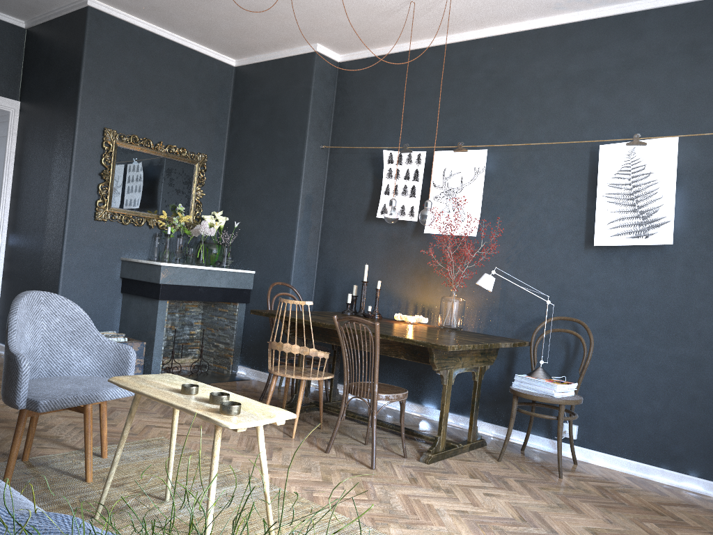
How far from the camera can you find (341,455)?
3.56 meters

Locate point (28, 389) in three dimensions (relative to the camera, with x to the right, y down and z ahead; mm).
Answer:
(-1406, 479, 2649)

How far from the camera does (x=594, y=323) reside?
13.3ft

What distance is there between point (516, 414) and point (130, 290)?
331 centimetres

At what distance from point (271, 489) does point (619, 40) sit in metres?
3.54

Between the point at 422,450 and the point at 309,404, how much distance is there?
41.9 inches

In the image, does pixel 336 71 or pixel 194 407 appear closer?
pixel 194 407

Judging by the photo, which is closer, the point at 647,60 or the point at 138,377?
the point at 138,377

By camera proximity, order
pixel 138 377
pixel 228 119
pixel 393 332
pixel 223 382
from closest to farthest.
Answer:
pixel 138 377
pixel 393 332
pixel 223 382
pixel 228 119

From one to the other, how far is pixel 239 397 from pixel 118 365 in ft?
3.49

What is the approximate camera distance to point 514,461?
12.6ft

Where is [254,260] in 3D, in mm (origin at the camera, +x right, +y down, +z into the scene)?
(-948, -153, 5736)

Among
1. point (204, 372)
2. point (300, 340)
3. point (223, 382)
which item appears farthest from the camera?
point (204, 372)

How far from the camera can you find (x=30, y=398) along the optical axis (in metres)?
2.55

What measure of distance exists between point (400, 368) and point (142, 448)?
2.28 m

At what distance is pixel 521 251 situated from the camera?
4.41 metres

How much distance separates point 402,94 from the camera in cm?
516

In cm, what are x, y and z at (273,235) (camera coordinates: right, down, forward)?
(-75, -38, 559)

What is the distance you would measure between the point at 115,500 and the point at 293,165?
3.52 m

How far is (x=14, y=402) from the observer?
99.4 inches

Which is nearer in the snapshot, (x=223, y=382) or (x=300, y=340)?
(x=300, y=340)

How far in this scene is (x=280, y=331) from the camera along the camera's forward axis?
547cm

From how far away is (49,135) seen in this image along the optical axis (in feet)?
17.1
